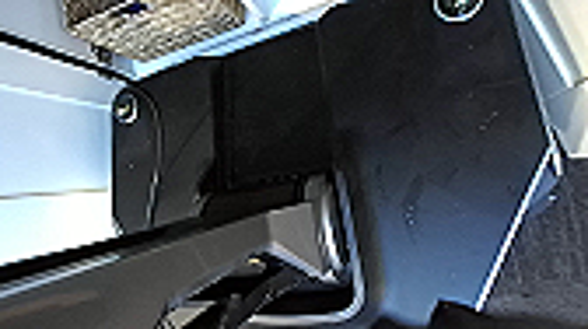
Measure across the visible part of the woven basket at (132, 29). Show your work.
Physical span: about 31.8 cm
Endpoints: (68, 29), (229, 29)
Span in the image = 229 - 68 = 161 px
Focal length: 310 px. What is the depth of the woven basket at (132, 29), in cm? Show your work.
Depth = focal length * physical span / span in the image = 310 * 31.8 / 161 = 61.2 cm
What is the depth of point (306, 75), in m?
0.480
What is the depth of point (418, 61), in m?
0.384
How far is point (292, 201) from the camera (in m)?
0.333
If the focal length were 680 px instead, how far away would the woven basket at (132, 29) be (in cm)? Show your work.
Depth = focal length * physical span / span in the image = 680 * 31.8 / 161 = 134.3 cm
